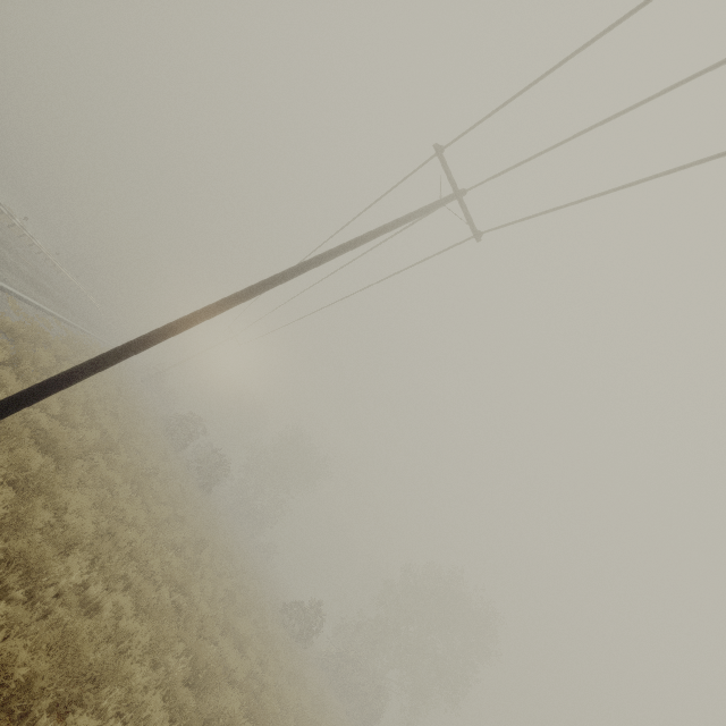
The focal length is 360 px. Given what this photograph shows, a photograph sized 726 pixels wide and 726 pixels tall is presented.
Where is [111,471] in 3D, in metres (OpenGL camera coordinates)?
(-7.54, -3.25, -10.89)

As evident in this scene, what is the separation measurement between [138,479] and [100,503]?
3.82 m

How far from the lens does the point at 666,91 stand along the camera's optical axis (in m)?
6.12

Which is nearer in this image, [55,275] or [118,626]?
[118,626]

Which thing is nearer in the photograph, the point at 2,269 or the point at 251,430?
the point at 2,269

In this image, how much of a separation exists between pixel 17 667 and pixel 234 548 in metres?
24.7

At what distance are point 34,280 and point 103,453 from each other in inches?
570

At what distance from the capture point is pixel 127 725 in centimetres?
502

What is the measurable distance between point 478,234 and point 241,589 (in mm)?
18540

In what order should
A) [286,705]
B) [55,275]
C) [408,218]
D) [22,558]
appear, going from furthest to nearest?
[55,275]
[286,705]
[408,218]
[22,558]

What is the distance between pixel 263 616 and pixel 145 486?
34.2ft

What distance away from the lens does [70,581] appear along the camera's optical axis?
18.5ft

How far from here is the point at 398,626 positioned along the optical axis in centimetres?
3178

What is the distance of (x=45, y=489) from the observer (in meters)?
6.35

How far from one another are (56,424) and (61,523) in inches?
128

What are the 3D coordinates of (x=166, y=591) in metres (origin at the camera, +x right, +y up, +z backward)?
(-4.61, -5.35, -8.50)

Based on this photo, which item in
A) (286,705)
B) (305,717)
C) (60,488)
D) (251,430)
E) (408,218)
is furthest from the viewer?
(251,430)

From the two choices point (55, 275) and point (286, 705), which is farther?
point (55, 275)

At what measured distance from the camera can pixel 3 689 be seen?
139 inches

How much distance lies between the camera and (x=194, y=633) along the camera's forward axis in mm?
8797
